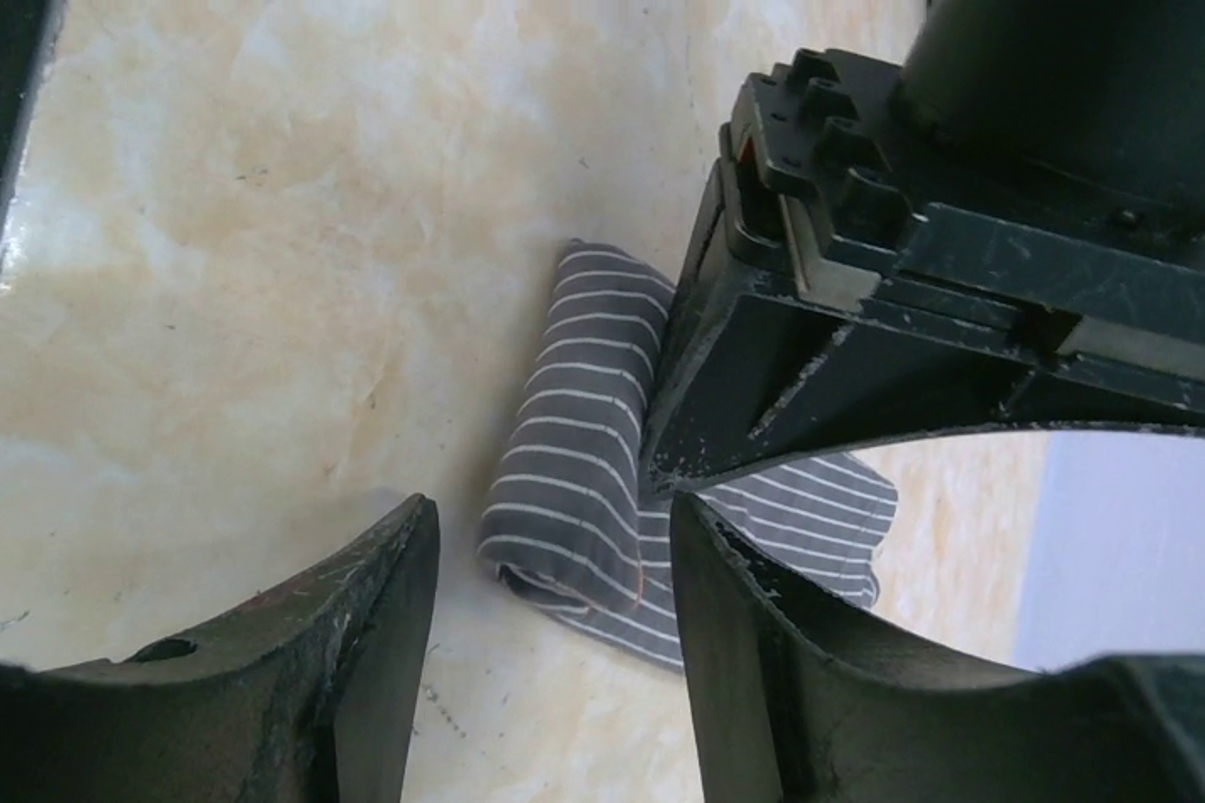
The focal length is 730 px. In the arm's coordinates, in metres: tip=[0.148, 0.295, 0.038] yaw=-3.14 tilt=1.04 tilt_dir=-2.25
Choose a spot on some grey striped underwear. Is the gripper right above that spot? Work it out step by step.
Grey striped underwear: pixel (574, 439)
Where the gripper would land: (554, 510)
Gap right in the picture ≈ 0.005 m
Gap up in the picture ≈ 0.014 m
Picture right, in the arm's axes = (cos(yaw), sin(yaw)) = (cos(-3.14), sin(-3.14)) = (-1.000, -0.002)
Picture up, in the arm's axes = (-sin(yaw), cos(yaw)) = (0.002, -1.000)
Move = gap right × picture right + gap up × picture up = 0.005 × (-1.000, -0.002) + 0.014 × (0.002, -1.000) = (-0.005, -0.014) m
Goal = tip + move = (0.148, 0.295) + (-0.005, -0.014) = (0.143, 0.281) m
Distance to move = √((-0.005)² + (-0.014)²) = 0.015 m
Lined up (within 0.02 m)? 0.015 < 0.02, so yes
